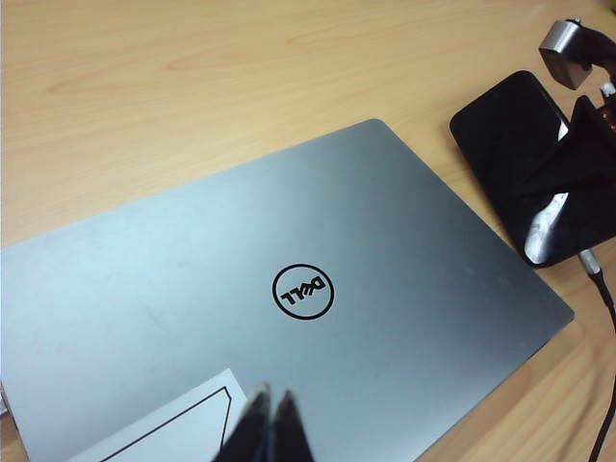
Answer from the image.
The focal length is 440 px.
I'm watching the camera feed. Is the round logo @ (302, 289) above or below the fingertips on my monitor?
Above.

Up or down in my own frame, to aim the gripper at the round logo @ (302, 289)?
Down.

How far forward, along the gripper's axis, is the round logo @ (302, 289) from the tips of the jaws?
About 16.3 cm.

